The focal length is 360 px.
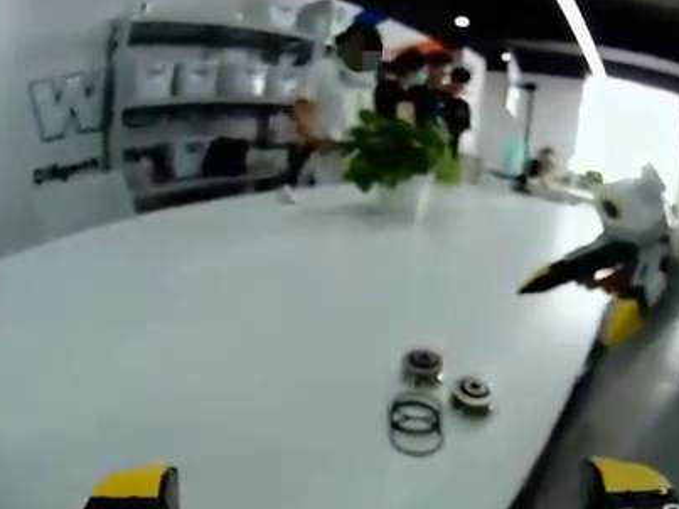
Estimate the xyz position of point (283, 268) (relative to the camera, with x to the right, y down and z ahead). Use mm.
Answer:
(-94, 23, 602)

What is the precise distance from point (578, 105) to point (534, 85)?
10.761 feet

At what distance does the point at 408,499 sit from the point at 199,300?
392 millimetres

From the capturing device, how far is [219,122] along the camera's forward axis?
2650 millimetres

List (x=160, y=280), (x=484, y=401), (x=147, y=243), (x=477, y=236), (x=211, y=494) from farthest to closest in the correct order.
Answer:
(x=477, y=236) > (x=147, y=243) > (x=160, y=280) > (x=484, y=401) > (x=211, y=494)

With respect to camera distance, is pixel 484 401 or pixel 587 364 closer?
pixel 484 401

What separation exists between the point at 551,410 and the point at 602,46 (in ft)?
15.960

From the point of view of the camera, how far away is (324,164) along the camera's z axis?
1.582m

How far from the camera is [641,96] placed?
3.244 metres

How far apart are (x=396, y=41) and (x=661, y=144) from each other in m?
3.712

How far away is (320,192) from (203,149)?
52.27 inches

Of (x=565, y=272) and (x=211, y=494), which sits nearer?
(x=211, y=494)

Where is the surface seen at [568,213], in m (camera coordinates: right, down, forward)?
(1.040, -0.222, 1.397)

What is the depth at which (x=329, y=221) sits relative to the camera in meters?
0.927

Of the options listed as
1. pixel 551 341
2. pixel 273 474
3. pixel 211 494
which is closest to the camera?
pixel 211 494

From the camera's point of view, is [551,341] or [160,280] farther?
[160,280]

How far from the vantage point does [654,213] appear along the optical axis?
24.5 cm

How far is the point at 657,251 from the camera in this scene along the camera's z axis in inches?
10.06

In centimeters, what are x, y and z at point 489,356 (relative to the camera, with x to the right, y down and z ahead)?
(16.8, 11.2, 36.4)

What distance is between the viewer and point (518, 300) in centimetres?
50.3

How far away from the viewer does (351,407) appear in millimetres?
292

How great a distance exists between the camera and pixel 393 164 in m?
0.920

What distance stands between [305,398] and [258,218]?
0.721m
